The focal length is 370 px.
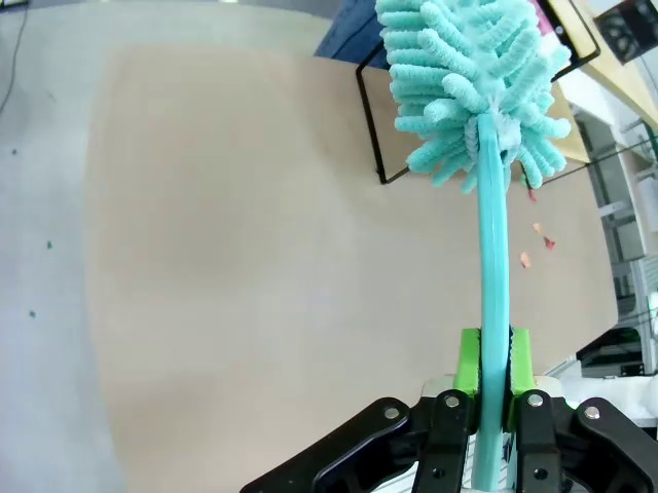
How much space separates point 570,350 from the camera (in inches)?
30.24

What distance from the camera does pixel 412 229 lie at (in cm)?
58.6

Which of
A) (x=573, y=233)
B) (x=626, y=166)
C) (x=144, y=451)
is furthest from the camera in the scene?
(x=626, y=166)

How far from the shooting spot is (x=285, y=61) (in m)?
0.55

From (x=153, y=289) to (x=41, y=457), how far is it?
3.833 feet

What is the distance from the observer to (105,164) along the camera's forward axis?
39.0 centimetres

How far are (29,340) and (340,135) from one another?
123.5cm

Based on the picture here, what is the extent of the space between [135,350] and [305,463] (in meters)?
0.36

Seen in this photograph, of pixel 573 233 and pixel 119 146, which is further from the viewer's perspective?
pixel 573 233

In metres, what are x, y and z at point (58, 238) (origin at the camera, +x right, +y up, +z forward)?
(-0.997, 0.094, 1.067)

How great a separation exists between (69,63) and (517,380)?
1.87m

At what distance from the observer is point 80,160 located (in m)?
1.14

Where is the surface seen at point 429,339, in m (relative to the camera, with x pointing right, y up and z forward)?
(0.143, -0.115, 0.554)

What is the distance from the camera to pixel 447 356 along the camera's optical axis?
565 millimetres

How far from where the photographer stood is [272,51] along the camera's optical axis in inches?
21.30

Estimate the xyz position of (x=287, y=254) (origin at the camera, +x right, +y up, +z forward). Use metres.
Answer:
(-0.064, 0.014, 0.479)

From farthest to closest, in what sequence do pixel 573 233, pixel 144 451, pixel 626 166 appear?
pixel 626 166
pixel 573 233
pixel 144 451

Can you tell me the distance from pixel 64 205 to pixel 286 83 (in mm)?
1075

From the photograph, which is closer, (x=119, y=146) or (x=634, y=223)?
(x=119, y=146)

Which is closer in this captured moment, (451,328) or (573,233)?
(451,328)

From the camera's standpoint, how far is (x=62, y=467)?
0.91 m

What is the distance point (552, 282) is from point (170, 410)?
32.16 inches

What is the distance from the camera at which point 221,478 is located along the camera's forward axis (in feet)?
1.23
